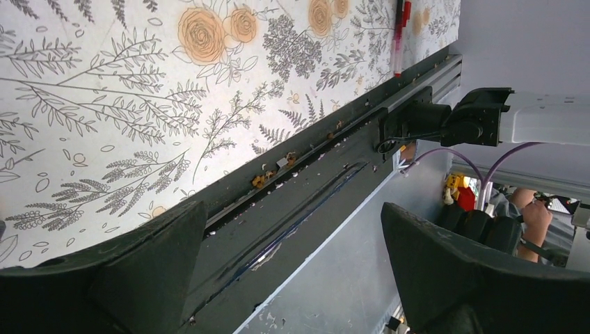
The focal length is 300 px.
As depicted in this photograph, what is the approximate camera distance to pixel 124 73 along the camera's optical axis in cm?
19.2

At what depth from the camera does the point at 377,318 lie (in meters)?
0.638

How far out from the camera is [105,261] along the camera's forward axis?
0.238 ft

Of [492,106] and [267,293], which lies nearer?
[267,293]

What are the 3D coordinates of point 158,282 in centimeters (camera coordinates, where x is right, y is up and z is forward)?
(-4.5, -3.7, 9.8)

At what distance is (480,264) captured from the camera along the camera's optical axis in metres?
0.071

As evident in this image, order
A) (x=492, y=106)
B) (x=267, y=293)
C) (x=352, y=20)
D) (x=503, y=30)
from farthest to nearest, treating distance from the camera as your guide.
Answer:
1. (x=503, y=30)
2. (x=492, y=106)
3. (x=352, y=20)
4. (x=267, y=293)

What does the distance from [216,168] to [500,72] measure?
0.708m

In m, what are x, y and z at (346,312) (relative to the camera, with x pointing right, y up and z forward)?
(0.088, -0.247, 0.516)

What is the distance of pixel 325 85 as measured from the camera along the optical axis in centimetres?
34.9

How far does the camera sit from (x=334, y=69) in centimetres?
35.4

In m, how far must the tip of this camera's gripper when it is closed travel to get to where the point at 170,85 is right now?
0.136

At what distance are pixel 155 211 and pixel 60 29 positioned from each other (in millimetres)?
128

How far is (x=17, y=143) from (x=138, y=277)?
13.7cm

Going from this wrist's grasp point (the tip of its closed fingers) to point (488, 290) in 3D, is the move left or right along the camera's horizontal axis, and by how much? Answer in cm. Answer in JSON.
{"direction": "right", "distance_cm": 4.5}

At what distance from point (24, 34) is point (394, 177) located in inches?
20.23

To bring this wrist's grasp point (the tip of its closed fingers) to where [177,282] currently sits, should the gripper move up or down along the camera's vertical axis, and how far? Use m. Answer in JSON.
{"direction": "down", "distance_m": 0.024}

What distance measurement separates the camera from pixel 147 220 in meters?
0.222

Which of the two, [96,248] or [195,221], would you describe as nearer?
[96,248]

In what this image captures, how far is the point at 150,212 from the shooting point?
0.223m

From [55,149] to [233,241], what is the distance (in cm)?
16.4

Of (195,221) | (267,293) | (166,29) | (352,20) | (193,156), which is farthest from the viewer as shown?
(352,20)

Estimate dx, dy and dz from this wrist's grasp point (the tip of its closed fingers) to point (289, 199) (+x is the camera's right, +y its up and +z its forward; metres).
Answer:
(-0.006, -0.014, 0.191)

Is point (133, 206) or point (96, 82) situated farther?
point (133, 206)

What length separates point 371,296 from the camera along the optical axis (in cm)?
58.4

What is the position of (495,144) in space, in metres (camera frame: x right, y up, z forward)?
(0.281, 0.036, 0.418)

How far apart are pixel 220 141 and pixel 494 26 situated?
2.241ft
